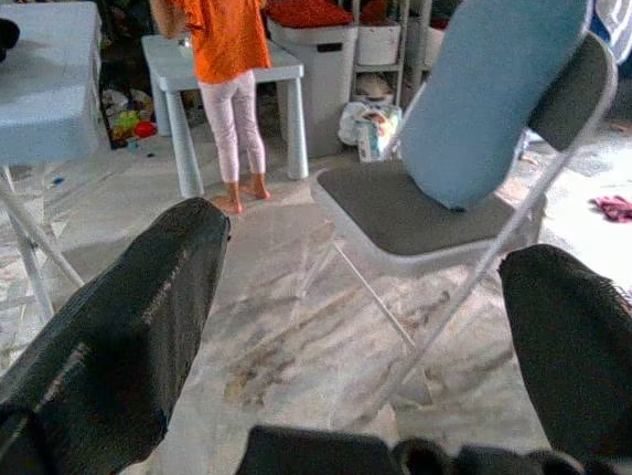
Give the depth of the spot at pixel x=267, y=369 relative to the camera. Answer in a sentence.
The camera is 104.9 centimeters from the spot at pixel x=267, y=369.
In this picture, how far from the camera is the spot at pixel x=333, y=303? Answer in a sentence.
Its depth is about 121.8 centimeters.
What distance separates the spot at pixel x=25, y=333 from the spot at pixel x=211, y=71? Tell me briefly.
About 84.6 centimeters.
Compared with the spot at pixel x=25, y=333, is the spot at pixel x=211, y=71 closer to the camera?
No
